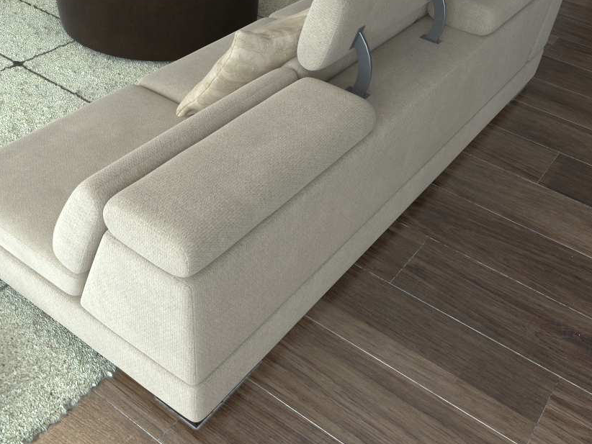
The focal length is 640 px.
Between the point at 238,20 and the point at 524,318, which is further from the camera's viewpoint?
the point at 238,20

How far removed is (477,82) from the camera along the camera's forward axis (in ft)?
7.92

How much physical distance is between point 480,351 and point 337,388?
0.48m

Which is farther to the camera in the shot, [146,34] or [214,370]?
[146,34]

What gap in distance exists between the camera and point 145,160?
4.81ft

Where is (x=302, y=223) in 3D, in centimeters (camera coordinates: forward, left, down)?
(164, -2, 0)

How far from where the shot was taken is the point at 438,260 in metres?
2.28

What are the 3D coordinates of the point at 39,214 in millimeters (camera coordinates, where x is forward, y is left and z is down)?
(1738, 696, -22)

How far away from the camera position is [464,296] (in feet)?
7.09

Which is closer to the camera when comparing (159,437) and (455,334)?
(159,437)

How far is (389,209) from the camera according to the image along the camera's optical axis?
2.21 m

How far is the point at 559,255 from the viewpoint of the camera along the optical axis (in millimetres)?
2354

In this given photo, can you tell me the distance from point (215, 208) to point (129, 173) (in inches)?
9.3

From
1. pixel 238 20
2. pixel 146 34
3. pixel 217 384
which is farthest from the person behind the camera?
pixel 238 20

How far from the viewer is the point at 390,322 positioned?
80.8 inches

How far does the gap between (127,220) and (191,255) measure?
0.17 metres

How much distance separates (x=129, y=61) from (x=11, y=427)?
77.8 inches

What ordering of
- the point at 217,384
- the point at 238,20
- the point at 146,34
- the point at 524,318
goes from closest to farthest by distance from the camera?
the point at 217,384 < the point at 524,318 < the point at 146,34 < the point at 238,20

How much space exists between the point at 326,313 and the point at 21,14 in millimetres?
2498

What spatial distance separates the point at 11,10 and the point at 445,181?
8.19 feet

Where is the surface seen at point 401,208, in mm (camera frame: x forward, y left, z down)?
(2327, -385, -50)

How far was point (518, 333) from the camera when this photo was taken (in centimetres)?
206

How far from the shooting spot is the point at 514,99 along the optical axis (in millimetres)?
3185
